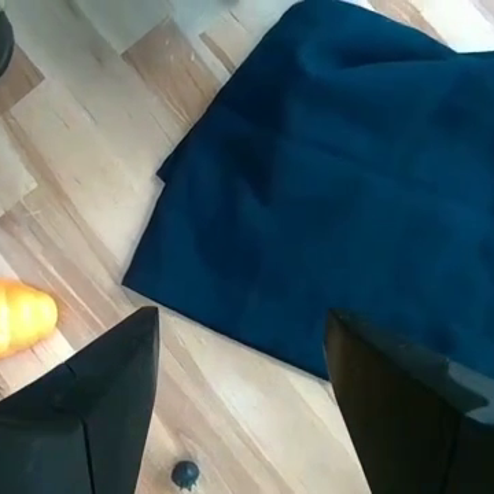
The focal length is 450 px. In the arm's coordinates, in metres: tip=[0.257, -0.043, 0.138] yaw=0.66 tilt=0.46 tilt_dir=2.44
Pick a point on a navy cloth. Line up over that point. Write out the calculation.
Navy cloth: pixel (390, 166)
Where the gripper would land: (250, 303)
Gap right in the image ≈ 0.077 m
Gap up in the image ≈ 0.075 m
Image right, in the arm's axes = (cos(yaw), sin(yaw)) = (cos(0.66), sin(0.66)) = (0.790, 0.613)
Image up, in the arm's axes = (-sin(yaw), cos(yaw)) = (-0.613, 0.790)
Move = gap right × image right + gap up × image up = 0.077 × (0.790, 0.613) + 0.075 × (-0.613, 0.790) = (0.015, 0.106) m
Goal = tip + move = (0.257, -0.043) + (0.015, 0.106) = (0.272, 0.063) m
Distance to move = √(0.015² + 0.106²) = 0.107 m
Lined up before moving (within 0.02 m)? 0.107 ≥ 0.02, so no
